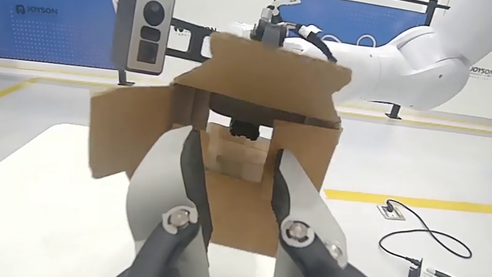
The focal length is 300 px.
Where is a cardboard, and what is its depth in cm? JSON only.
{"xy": [251, 82], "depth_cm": 11.0}
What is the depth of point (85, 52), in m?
2.88
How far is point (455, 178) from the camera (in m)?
2.19
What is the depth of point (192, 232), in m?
0.09
